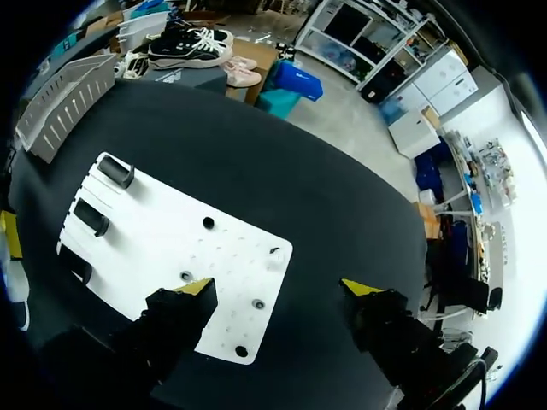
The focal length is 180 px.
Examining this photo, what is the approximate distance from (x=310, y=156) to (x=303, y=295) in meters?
0.207

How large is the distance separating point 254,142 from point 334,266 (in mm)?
210

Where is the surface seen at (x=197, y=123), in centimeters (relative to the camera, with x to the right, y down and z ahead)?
(-11.7, -13.4, 22.2)

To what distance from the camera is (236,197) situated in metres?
0.212

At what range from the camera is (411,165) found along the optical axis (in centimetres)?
203.1

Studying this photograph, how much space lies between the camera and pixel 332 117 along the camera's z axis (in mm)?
1593

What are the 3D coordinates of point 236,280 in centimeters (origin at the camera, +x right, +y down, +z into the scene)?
(-4.3, 7.0, 17.8)

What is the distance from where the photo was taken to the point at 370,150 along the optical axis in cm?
166.4

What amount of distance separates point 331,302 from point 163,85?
1.502 feet

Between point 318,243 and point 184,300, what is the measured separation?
0.618 feet

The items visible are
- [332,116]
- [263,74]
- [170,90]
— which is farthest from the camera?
[332,116]

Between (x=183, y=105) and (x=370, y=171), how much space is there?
1.205 ft

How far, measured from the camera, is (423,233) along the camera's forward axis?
35.8cm

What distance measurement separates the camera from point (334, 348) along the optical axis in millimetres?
197

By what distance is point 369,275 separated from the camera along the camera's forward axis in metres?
0.252

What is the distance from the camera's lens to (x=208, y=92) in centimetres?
24.8

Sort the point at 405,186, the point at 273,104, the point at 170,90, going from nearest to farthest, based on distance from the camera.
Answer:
1. the point at 170,90
2. the point at 273,104
3. the point at 405,186

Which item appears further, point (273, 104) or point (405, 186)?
point (405, 186)

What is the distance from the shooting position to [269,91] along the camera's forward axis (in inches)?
36.49

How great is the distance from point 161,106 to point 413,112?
2.636 meters

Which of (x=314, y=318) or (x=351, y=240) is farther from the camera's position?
(x=351, y=240)

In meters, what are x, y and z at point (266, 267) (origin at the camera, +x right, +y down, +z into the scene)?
(-0.012, 0.059, 0.193)

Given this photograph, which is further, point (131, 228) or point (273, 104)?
point (273, 104)
